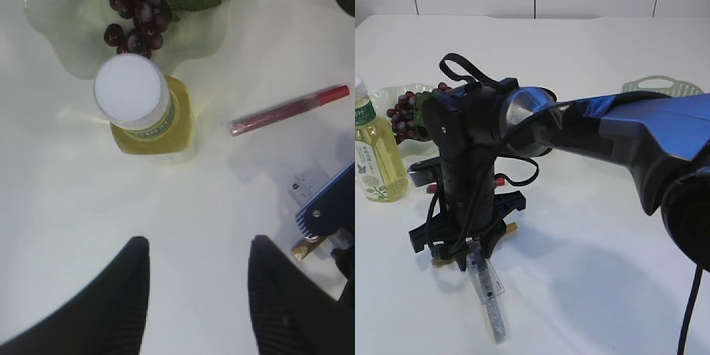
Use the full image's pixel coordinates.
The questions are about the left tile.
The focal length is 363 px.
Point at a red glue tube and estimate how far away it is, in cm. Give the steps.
Position in the image: (289, 110)
Edge pixels: (229, 129), (348, 88)
Span in pixels = √((348 − 229)² + (129 − 88)²) = 126 px
Physical span ≈ 13.2 cm
Depth = focal length × physical span / span in pixels = 363 × 13.2 / 126 = 38.0 cm
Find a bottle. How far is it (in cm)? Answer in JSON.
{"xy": [140, 103], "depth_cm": 19.8}
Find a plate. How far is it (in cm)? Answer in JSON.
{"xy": [52, 37], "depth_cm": 35.8}
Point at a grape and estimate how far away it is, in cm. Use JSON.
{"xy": [136, 26], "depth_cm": 37.7}
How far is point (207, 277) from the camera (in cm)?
38.9
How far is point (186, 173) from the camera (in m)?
0.397
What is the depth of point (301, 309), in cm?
7.7
